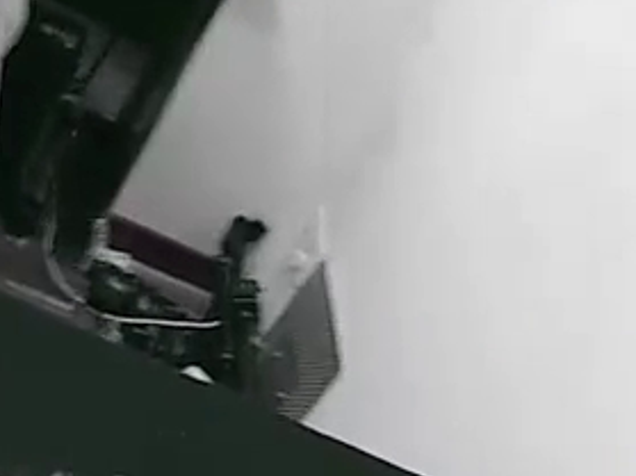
Relative to the camera, the surface at (614, 185) sits at a depth of 1.07 m.
Between the surface at (147, 144) and the surface at (288, 335), the greater distance from the camera belongs to the surface at (147, 144).
From the camera's viewpoint, the closer of the surface at (557, 3) and the surface at (559, 417) is the surface at (559, 417).
